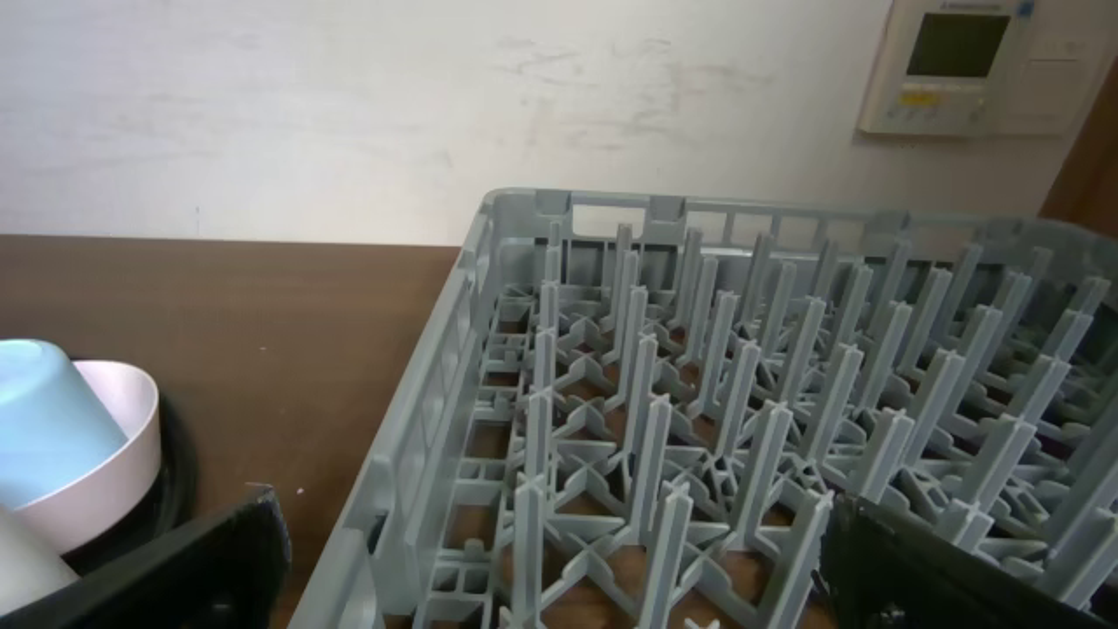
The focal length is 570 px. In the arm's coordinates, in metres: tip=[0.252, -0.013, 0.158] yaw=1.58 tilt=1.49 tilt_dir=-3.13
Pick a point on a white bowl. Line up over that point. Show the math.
White bowl: at (75, 512)
Where the gripper would land: below the image
Gap right in the image ≈ -0.218 m
Gap up in the image ≈ 0.114 m
Image right, in the arm's axes = (cos(yaw), sin(yaw)) = (cos(1.58), sin(1.58)) = (-0.009, 1.000)
Image up, in the arm's axes = (-sin(yaw), cos(yaw)) = (-1.000, -0.009)
Move = gap right · image right + gap up · image up = -0.218 · (-0.009, 1.000) + 0.114 · (-1.000, -0.009) = (-0.112, -0.219) m
Goal = tip + move = (0.252, -0.013) + (-0.112, -0.219) = (0.140, -0.232) m
Length of the move = √((-0.112)² + (-0.219)²) = 0.246 m
Lined up already (within 0.02 m)? 0.246 ≥ 0.02, so no
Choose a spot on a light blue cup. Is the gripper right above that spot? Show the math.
Light blue cup: at (60, 430)
Where the gripper would land: below the image
Gap right in the image ≈ -0.226 m
Gap up in the image ≈ 0.132 m
Image right, in the arm's axes = (cos(yaw), sin(yaw)) = (cos(1.58), sin(1.58)) = (-0.009, 1.000)
Image up, in the arm's axes = (-sin(yaw), cos(yaw)) = (-1.000, -0.009)
Move = gap right · image right + gap up · image up = -0.226 · (-0.009, 1.000) + 0.132 · (-1.000, -0.009) = (-0.130, -0.227) m
Goal = tip + move = (0.252, -0.013) + (-0.130, -0.227) = (0.122, -0.240) m
Length of the move = √((-0.130)² + (-0.227)²) = 0.262 m
Lined up (within 0.02 m)? 0.262 ≥ 0.02, so no
